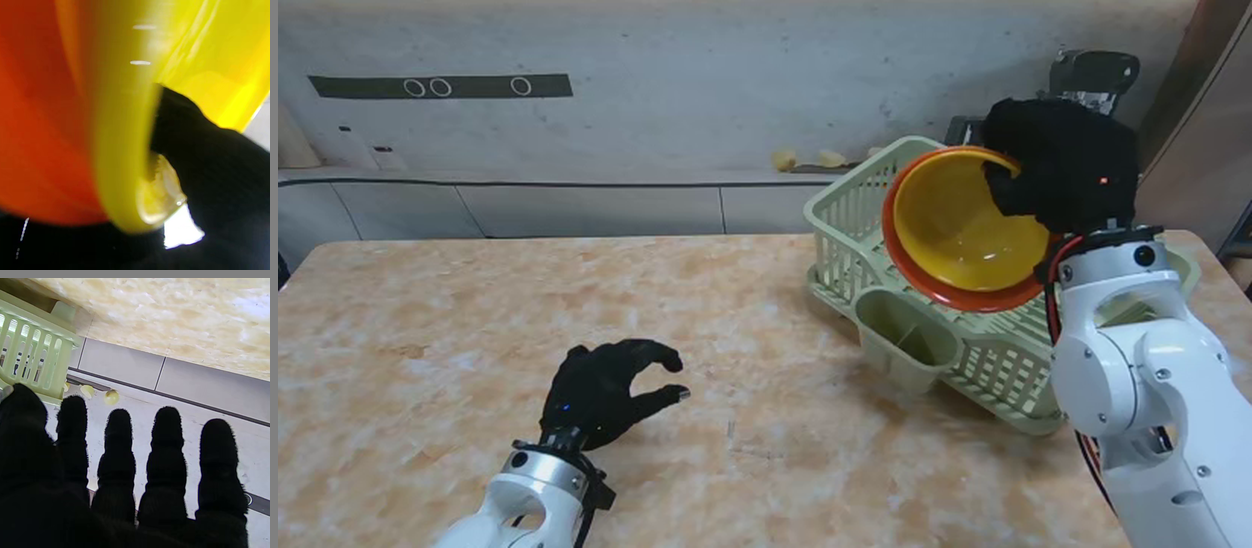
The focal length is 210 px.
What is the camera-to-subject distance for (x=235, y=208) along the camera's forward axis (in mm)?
62

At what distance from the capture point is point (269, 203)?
0.061 m

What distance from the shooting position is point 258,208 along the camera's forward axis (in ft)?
0.199

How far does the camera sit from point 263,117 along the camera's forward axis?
2.555 feet

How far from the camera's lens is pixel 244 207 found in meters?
0.062

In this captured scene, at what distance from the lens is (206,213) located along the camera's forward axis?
2.59 inches

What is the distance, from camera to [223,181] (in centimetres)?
6.6
